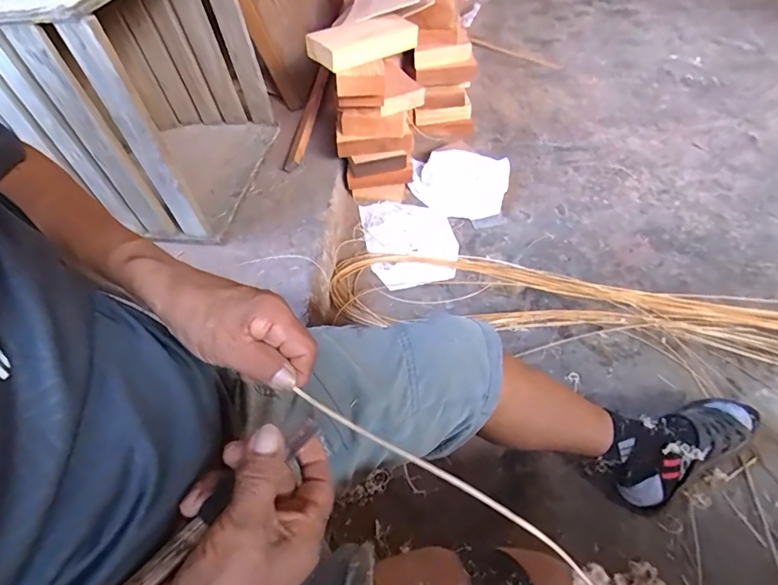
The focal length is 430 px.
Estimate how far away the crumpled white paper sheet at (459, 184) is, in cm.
111.7
